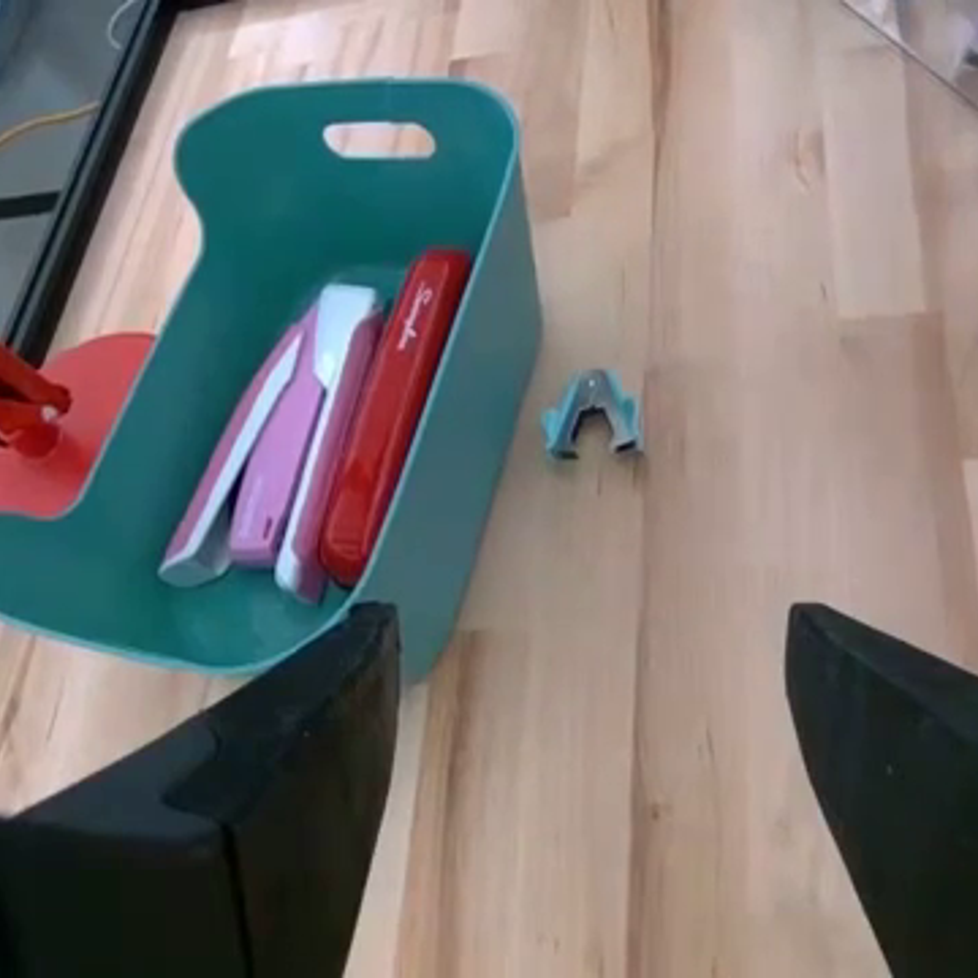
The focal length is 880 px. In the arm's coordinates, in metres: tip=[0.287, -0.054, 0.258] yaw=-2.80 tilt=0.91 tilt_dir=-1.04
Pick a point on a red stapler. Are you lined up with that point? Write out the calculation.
Red stapler: pixel (392, 408)
Going straight down, the gripper lands at: (713, 900)
Offset right in the picture ≈ -0.118 m
Offset up in the picture ≈ 0.200 m
Picture right, in the arm's axes = (cos(yaw), sin(yaw)) = (cos(-2.80), sin(-2.80)) = (-0.942, -0.335)
Picture up, in the arm's axes = (-sin(yaw), cos(yaw)) = (0.335, -0.942)
Move = offset right · picture right + offset up · picture up = -0.118 · (-0.942, -0.335) + 0.200 · (0.335, -0.942) = (0.178, -0.149) m
Goal = tip + move = (0.287, -0.054) + (0.178, -0.149) = (0.465, -0.203) m
Distance to move = √(0.178² + (-0.149)²) = 0.232 m
Lined up (within 0.02 m)? 0.232 ≥ 0.02, so no
